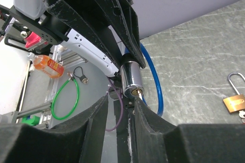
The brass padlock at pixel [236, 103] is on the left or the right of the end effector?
right
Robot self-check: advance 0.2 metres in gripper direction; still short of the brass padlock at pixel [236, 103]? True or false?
false
